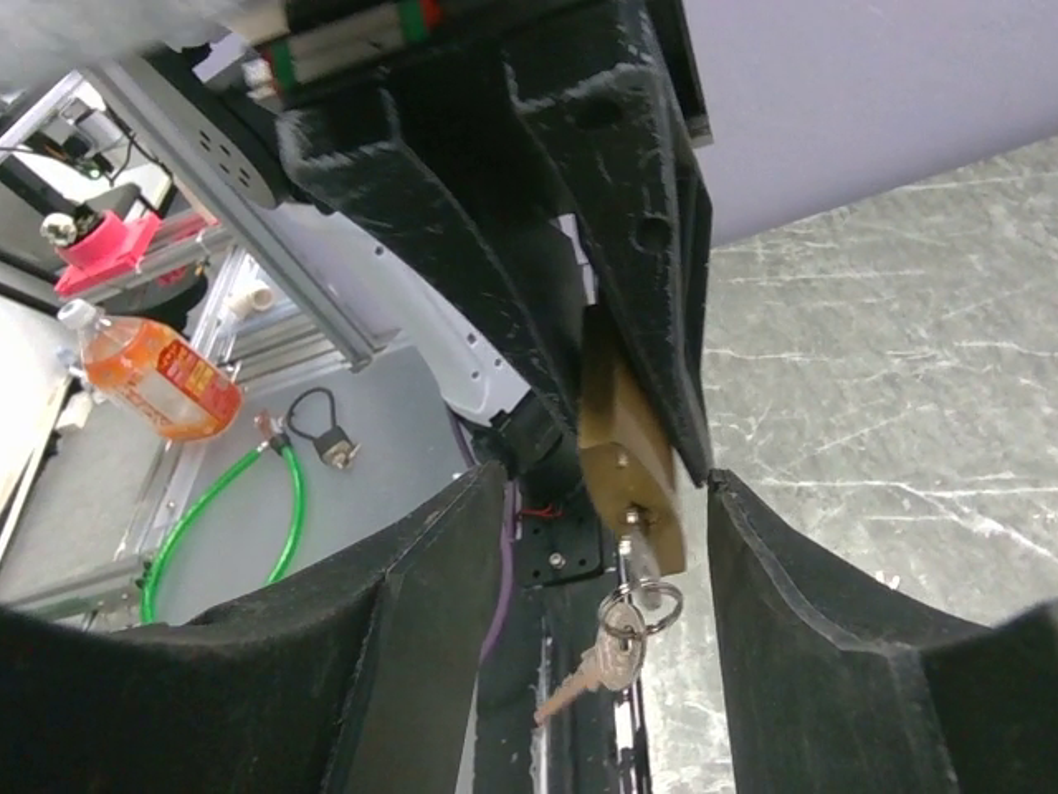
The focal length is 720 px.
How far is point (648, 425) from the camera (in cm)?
16.7
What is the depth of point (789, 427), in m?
0.604
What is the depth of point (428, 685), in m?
0.092
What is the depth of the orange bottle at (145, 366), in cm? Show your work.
Actual span ≈ 9.8 cm
Opposite edges: (119, 402), (173, 329)
Apparent span = √((173 - 119)² + (402 - 329)²) = 91 px
Distance from the camera = focal length · actual span / apparent span = 720 · 9.8 / 91 = 77.5 cm
